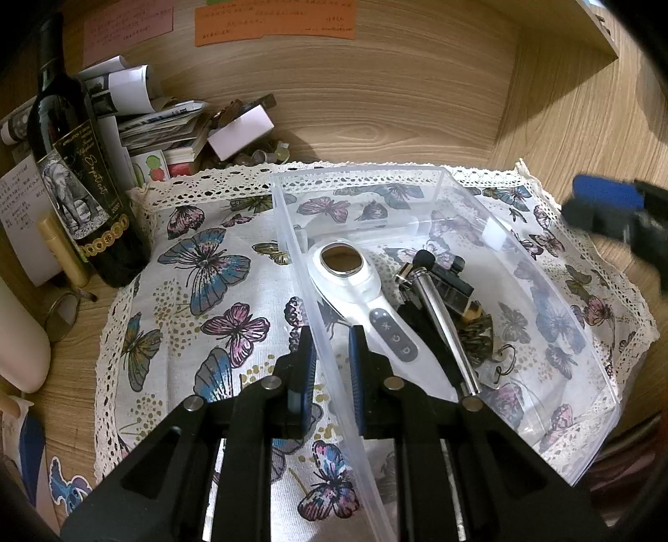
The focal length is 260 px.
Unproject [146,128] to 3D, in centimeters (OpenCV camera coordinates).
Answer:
(-17.3, -13.1, 16.3)

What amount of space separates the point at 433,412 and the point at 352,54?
382 mm

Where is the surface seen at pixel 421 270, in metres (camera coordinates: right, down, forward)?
(0.068, 0.000, 0.192)

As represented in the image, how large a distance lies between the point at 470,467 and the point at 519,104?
1.739ft

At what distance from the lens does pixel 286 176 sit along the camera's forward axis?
17.7 centimetres

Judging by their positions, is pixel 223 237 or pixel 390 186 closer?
pixel 390 186

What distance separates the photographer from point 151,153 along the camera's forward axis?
0.18 meters

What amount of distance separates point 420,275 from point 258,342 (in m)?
0.13

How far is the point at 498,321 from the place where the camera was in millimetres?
189

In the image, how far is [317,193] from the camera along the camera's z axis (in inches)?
7.66

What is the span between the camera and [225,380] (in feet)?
0.47

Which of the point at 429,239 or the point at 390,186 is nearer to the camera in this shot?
the point at 390,186

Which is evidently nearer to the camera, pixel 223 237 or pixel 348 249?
pixel 348 249

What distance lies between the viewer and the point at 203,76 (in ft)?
0.73

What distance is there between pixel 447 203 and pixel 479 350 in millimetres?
138

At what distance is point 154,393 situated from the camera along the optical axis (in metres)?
0.13

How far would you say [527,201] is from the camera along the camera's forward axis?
1.116 feet

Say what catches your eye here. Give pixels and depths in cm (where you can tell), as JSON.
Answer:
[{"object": "dark wine bottle", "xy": [70, 166]}, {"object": "cloth", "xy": [208, 292], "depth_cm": 19.1}, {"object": "silver metal tube", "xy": [442, 321], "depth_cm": 16.4}, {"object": "clear plastic bin", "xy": [363, 173]}, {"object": "white box", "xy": [240, 133], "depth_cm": 23.9}, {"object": "cream cylinder", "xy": [16, 333]}]
